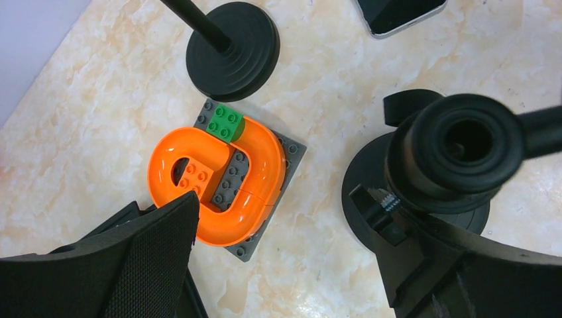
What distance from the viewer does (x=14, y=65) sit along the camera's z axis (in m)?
0.42

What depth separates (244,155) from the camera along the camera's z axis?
28.9cm

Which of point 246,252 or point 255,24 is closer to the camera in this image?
point 246,252

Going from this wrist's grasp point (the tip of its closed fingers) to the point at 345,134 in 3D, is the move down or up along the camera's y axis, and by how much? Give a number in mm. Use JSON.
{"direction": "up", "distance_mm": 42}

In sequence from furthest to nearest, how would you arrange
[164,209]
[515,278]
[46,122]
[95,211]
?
1. [46,122]
2. [95,211]
3. [164,209]
4. [515,278]

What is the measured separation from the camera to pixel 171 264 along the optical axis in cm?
10.9

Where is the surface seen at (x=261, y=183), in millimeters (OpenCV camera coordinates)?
(-23, 23, 268)

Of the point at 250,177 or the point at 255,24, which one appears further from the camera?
the point at 255,24

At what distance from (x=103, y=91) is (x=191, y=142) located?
0.20 m

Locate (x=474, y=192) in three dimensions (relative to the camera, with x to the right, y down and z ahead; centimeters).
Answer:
(4.6, 0.8, 6.9)

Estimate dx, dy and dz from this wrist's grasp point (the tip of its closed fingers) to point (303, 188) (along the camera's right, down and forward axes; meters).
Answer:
(0.018, 0.009, 0.128)

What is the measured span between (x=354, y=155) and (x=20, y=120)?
52.0 cm

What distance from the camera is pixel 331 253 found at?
10.26 inches

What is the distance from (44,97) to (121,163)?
0.20 m

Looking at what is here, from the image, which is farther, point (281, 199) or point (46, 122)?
point (46, 122)

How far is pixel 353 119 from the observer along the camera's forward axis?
0.27 meters

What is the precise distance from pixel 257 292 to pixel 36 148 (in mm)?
404

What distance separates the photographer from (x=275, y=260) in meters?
0.28

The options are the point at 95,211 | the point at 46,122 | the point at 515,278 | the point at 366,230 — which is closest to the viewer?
the point at 515,278

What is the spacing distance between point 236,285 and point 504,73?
1.009 feet

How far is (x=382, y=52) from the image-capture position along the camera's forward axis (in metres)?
0.27

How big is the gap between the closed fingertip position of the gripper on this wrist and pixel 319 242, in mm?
134

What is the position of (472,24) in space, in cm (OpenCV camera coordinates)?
(16.2, -11.6, 24.6)

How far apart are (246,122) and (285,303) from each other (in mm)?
177

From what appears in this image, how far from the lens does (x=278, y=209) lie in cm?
28.3

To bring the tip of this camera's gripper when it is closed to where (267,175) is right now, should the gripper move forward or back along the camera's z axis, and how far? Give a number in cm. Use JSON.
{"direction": "forward", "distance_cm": 11.8}

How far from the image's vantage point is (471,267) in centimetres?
6.9
